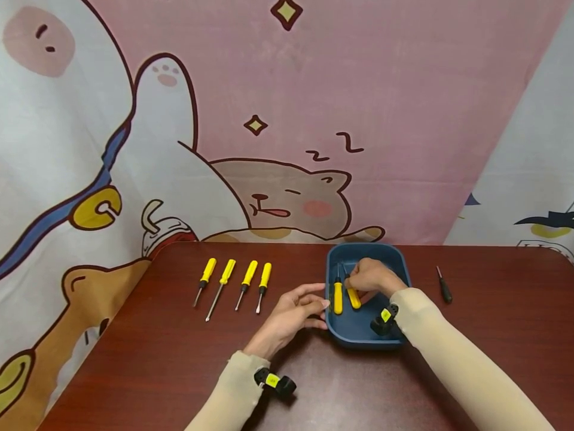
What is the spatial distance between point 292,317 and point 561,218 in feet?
2.048

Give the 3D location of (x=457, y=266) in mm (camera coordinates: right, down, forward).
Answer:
(396, 133, 617)

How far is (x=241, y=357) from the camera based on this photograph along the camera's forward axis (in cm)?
42.4

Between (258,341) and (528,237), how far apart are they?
26.12 inches

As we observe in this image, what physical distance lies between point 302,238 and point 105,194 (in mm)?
422

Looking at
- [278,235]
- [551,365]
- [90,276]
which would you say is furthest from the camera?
[278,235]

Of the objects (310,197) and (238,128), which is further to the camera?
(310,197)

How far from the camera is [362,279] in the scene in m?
0.502

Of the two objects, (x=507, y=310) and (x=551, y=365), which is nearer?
(x=551, y=365)

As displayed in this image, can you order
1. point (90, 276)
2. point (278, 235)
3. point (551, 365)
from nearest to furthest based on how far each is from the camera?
point (551, 365) → point (90, 276) → point (278, 235)

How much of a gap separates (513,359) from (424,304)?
0.218m

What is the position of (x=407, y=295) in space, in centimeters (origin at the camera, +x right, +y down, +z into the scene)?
(18.7, 13.7, 41.7)

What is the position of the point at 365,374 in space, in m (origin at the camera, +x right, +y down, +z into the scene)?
(0.132, 0.297, 0.462)

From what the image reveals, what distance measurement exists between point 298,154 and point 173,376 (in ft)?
1.619

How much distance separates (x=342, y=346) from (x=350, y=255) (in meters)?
0.208

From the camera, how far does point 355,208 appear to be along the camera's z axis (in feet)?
2.015

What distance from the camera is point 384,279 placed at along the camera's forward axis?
464 mm

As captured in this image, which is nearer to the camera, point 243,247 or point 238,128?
point 238,128

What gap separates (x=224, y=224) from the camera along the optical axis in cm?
72.4

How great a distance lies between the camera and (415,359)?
0.467 metres

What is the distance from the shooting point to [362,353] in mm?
490

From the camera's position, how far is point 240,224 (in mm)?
713

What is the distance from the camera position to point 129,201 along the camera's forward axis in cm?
62.7
